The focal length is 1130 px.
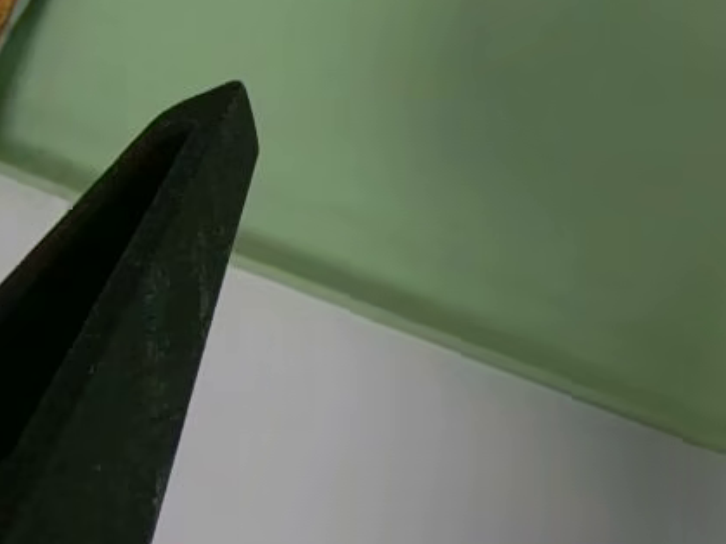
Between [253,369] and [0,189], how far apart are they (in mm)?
90

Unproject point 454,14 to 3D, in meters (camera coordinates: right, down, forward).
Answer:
(0.022, -0.062, 0.269)

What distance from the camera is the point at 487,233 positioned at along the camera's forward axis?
0.866 ft

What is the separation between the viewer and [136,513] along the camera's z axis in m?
0.09

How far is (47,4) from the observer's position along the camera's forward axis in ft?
1.04

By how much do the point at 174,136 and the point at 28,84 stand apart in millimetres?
223

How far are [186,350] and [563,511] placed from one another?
6.66 inches

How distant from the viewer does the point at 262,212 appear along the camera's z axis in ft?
0.95

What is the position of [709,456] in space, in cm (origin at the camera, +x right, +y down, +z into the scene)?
(7.6, 4.1, 24.2)

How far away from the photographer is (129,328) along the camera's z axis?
91 millimetres

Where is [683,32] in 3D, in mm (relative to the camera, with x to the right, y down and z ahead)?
(73, -55, 245)

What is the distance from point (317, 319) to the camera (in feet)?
0.93

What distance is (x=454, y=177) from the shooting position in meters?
0.27

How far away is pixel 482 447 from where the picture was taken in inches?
10.41

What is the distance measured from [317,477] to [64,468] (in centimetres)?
20.4

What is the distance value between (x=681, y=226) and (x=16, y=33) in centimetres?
18.8

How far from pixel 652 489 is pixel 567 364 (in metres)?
0.03

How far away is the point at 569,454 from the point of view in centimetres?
25.6
